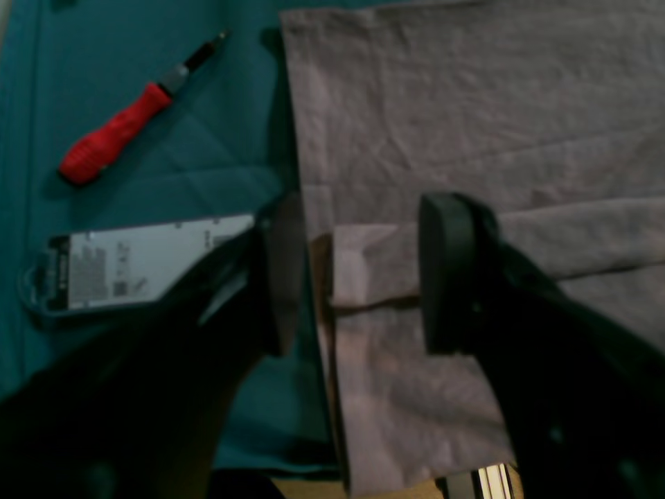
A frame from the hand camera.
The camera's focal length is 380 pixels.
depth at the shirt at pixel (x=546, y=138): 21.7 cm.
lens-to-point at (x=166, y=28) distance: 27.5 cm.
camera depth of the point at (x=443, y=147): 22.6 cm.
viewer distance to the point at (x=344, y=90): 24.4 cm.
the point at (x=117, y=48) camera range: 27.8 cm.
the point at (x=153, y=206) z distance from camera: 25.1 cm.
